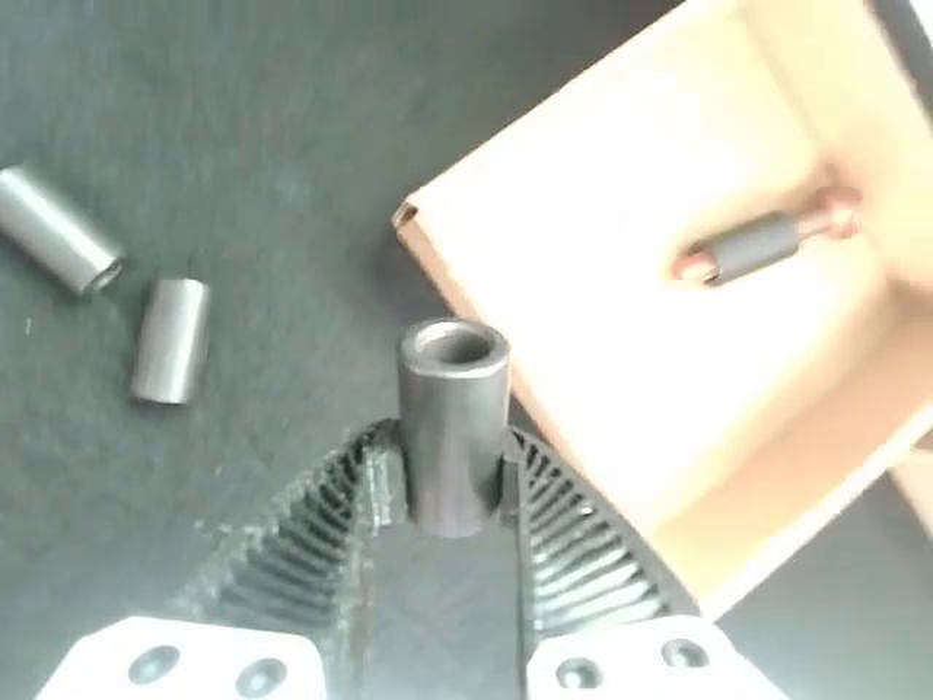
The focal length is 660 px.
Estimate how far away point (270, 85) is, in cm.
19.5
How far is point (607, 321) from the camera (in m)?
0.225
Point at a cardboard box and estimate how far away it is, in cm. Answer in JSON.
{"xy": [583, 292], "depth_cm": 22.2}
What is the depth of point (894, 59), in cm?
20.0
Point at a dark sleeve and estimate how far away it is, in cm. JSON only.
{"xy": [454, 416], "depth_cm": 11.0}
